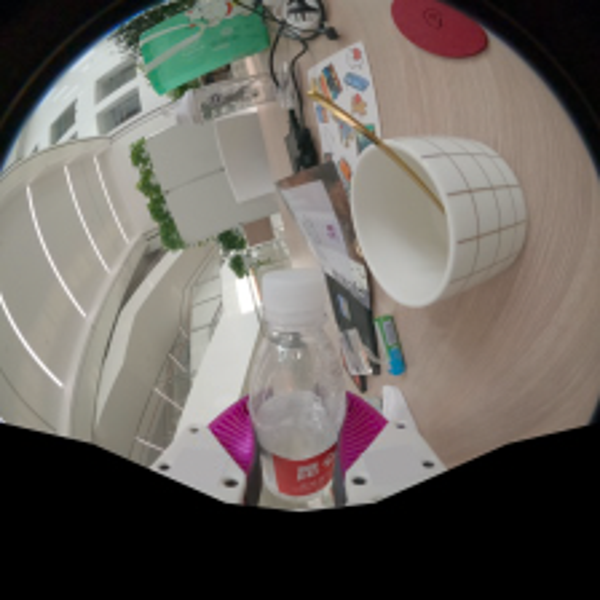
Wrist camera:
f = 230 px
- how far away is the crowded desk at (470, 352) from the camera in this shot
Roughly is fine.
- 0.16 m
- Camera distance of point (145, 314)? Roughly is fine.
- 4.11 m
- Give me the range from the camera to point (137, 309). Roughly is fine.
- 3.97 m
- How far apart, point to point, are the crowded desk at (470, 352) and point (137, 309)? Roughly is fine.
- 5.19 m
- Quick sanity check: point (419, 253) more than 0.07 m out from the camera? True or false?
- true
